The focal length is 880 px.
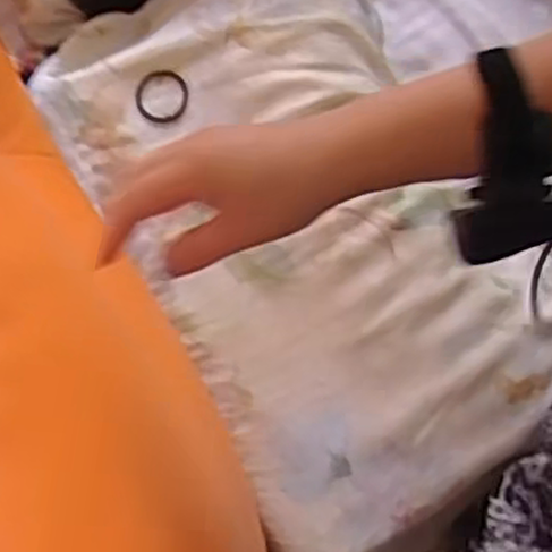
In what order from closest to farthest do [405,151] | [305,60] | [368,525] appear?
[405,151] < [368,525] < [305,60]

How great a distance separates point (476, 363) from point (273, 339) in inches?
7.09

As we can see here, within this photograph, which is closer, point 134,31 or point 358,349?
point 358,349

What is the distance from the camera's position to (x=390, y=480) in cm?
76.1

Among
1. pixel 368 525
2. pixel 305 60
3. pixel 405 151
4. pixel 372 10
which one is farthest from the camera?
pixel 372 10

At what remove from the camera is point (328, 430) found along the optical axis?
77.2 cm

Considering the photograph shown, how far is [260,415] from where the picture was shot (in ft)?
2.557

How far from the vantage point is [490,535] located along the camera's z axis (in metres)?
0.721

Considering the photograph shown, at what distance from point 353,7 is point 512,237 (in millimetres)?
526

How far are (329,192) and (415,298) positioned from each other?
1.246 feet

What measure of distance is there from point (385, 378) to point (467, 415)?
77 millimetres

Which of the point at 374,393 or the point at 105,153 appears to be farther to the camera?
the point at 105,153

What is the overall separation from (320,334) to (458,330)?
0.123 meters

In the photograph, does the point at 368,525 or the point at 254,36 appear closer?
the point at 368,525

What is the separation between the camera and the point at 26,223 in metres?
0.593

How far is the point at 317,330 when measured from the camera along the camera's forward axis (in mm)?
794

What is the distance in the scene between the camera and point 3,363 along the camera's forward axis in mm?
459

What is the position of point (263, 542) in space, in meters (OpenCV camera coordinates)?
(-0.009, 0.222, 0.763)

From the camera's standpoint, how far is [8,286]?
0.501 m

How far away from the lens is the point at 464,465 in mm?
755

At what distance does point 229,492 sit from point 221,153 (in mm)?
387

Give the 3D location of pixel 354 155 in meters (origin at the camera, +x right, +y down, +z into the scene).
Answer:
(0.038, -0.058, 0.420)

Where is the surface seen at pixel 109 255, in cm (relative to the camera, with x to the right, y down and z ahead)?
(-8.6, -1.1, 47.0)
